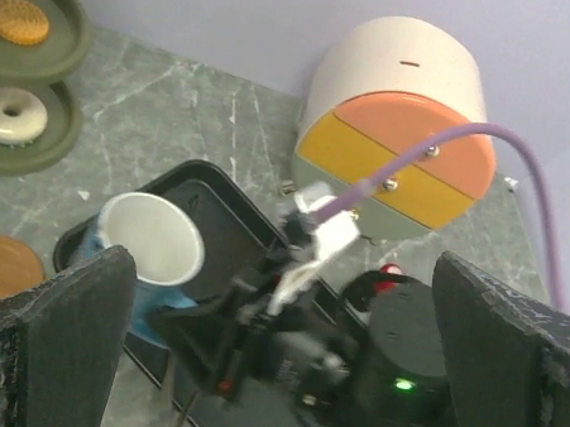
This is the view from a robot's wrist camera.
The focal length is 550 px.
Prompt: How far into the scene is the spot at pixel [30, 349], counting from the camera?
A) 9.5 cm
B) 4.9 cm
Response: A

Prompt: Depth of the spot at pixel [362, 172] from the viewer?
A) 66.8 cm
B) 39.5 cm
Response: A

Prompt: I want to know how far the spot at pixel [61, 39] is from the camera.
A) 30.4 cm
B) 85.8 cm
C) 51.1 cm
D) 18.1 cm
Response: C

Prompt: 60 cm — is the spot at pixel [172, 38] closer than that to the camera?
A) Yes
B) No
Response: B

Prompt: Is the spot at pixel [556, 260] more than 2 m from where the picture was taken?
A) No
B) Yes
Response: A

